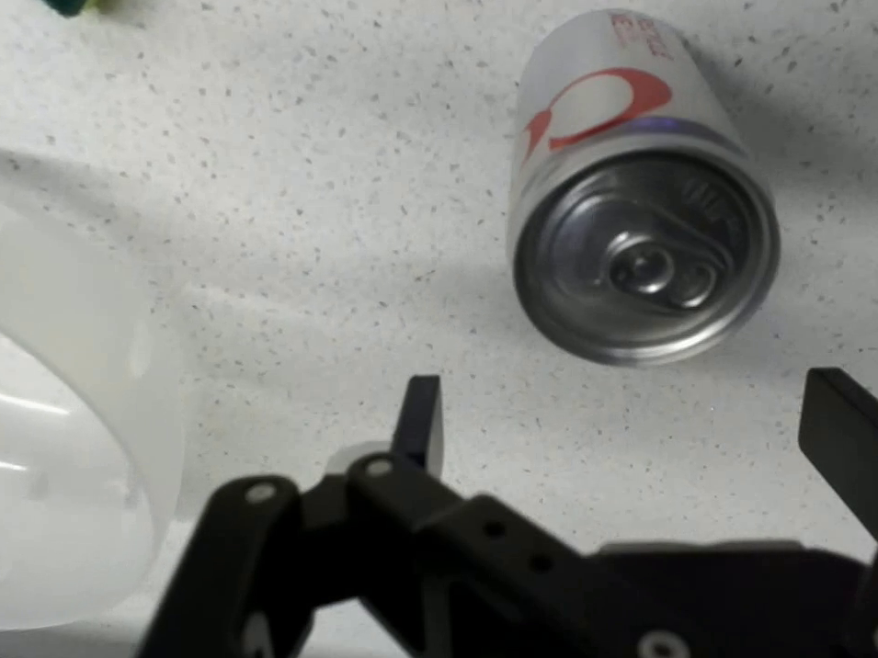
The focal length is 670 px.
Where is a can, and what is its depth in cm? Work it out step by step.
Location: (643, 232)
Endpoints: (508, 257), (734, 130)
Size in the image = sqrt((734 - 508)^2 + (257 - 130)^2) = 259 px
Physical size: about 5.1 cm
Distance = focal length * physical size / size in the image = 670 * 5.1 / 259 = 13.2 cm
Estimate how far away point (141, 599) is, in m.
0.427
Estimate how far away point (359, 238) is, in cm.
25.7
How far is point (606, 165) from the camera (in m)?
0.127
